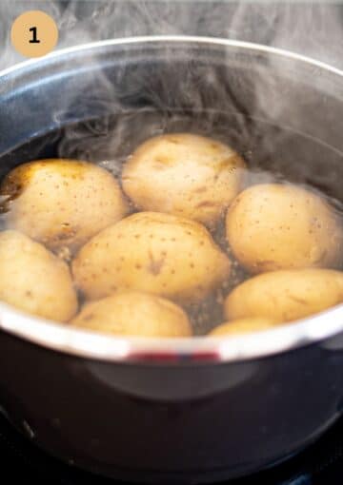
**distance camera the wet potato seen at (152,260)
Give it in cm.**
Around 45.6 cm.

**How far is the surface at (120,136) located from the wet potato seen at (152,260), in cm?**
Around 13.7 cm.

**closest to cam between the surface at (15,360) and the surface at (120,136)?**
It looks like the surface at (15,360) is nearer.

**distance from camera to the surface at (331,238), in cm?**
It's 49.0 cm away.

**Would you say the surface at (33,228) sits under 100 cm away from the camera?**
yes

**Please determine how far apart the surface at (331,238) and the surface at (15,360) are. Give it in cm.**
19.7 cm

